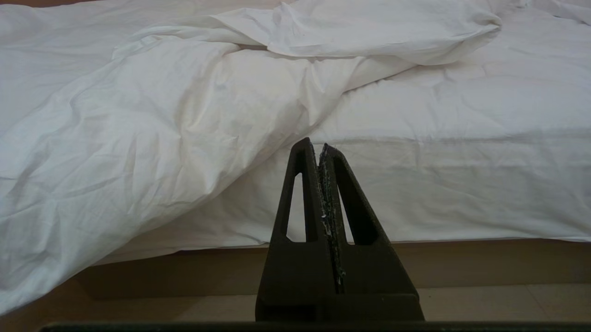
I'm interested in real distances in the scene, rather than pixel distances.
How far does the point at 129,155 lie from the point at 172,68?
140 millimetres

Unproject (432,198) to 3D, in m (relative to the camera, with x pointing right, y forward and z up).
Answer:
(0.239, 0.516, -0.054)

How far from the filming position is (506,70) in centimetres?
60.2

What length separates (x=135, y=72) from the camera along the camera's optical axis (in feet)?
1.37

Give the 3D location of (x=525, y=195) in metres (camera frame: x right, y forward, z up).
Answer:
(0.392, 0.503, -0.048)

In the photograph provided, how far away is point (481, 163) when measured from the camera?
47.7 cm

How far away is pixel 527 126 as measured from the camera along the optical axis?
46.1 centimetres

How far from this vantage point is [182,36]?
47.2 centimetres

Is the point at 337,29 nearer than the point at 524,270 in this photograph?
Yes

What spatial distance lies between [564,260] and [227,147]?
2.842ft

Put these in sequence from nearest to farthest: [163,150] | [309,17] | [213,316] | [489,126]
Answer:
[163,150] → [489,126] → [309,17] → [213,316]

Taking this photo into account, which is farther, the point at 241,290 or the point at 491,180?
the point at 241,290

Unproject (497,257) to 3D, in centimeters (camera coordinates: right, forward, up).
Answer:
(49.0, 71.3, -21.8)

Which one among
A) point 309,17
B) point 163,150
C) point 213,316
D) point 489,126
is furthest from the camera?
point 213,316

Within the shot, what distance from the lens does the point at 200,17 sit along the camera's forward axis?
464 mm

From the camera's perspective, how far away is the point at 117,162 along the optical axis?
371mm

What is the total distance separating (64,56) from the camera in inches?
22.51

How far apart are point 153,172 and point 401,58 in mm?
440

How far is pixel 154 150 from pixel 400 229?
433mm

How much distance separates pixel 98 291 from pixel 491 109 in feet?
3.26

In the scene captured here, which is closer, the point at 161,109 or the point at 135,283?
the point at 161,109

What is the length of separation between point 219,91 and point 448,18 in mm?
413

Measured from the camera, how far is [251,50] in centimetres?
49.3
